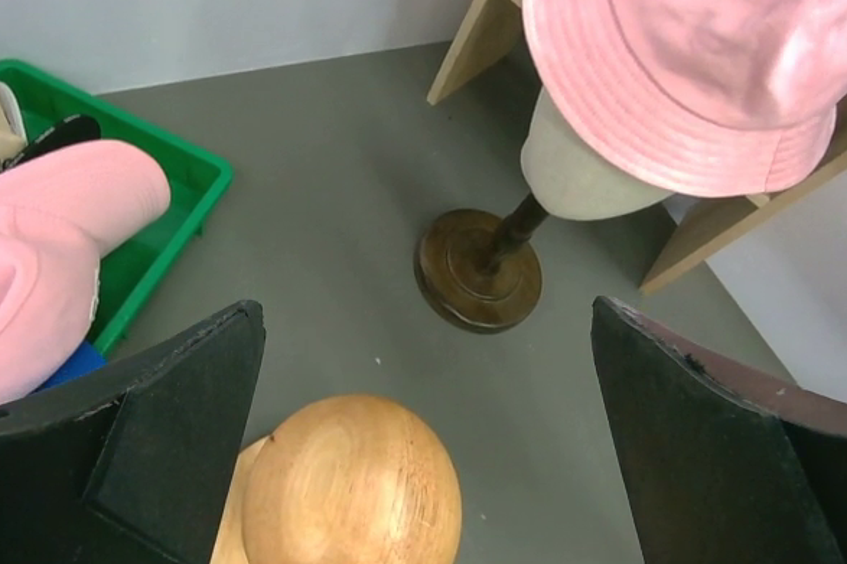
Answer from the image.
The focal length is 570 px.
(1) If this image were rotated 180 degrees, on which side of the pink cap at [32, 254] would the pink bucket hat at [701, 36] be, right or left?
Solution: left
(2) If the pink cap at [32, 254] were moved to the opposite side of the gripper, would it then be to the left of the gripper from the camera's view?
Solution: no
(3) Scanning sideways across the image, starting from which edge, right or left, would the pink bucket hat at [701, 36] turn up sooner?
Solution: right
